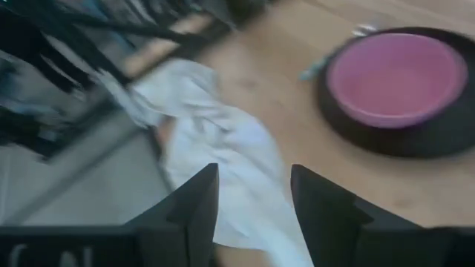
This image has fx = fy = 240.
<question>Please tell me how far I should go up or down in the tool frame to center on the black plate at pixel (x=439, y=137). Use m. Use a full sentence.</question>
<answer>The gripper's vertical error to the black plate at pixel (x=439, y=137), expressed in its own frame, is 0.057 m down.</answer>
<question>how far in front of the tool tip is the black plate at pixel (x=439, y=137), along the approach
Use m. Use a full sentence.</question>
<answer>The approach-axis offset between the TCP and the black plate at pixel (x=439, y=137) is 0.190 m.</answer>
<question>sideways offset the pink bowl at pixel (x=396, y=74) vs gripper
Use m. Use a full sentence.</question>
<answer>Lining my fingers up with the pink bowl at pixel (x=396, y=74) takes a sideways move of 0.242 m right.</answer>
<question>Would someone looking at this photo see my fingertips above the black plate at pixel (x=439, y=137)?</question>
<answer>No.</answer>
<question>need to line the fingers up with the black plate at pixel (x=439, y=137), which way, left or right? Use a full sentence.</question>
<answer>Measured against the claw, the black plate at pixel (x=439, y=137) lies right.</answer>
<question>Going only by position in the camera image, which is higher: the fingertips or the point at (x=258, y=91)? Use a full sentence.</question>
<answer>In the camera image, the point at (x=258, y=91) appears higher than the fingertips.</answer>
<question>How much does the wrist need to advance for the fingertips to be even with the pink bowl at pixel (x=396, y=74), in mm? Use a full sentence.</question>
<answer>In the gripper's forward direction, the gap from the tips to the pink bowl at pixel (x=396, y=74) measures 294 mm.</answer>
